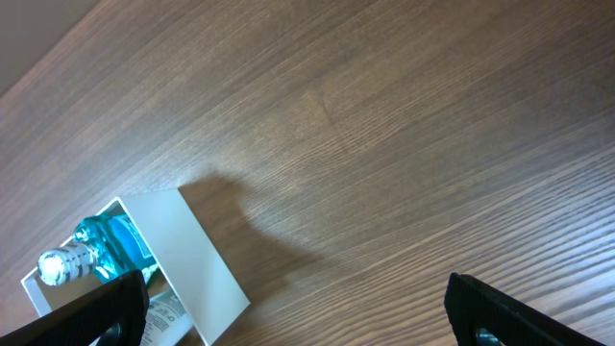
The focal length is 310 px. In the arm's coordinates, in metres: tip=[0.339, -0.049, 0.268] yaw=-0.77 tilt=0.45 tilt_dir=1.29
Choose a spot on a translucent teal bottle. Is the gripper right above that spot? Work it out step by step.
Translucent teal bottle: pixel (108, 250)
Spot straight below the gripper: (359, 194)
Gap right in the picture ~ -0.236 m
Gap up in the picture ~ -0.050 m
Picture right, in the arm's axes = (cos(yaw), sin(yaw)) = (cos(-0.77), sin(-0.77)) = (0.718, -0.696)
Picture up, in the arm's axes = (-sin(yaw), cos(yaw)) = (0.696, 0.718)
Move = gap right * picture right + gap up * picture up = -0.236 * (0.718, -0.696) + (-0.050) * (0.696, 0.718) = (-0.204, 0.128) m
Target = tip + move = (0.339, -0.049) + (-0.204, 0.128) = (0.135, 0.079) m
Distance to move = sqrt((-0.204)**2 + 0.128**2) = 0.241 m
Lined up (within 0.02 m)? 0.241 >= 0.02, so no
